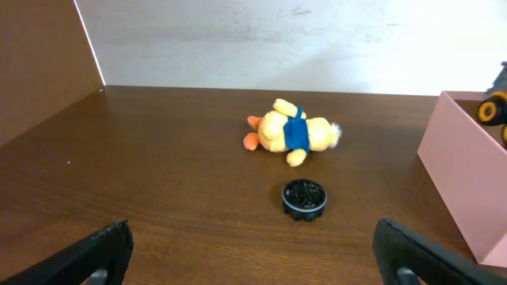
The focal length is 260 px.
* **TCP to the small black ribbed disc @ (306,198) along tool axis:** 171 millimetres
* **the blue shirt @ (293,134) side relative to gripper (left/right):** right
* **end effector lateral offset to the small black ribbed disc @ (306,198):** right 60 millimetres
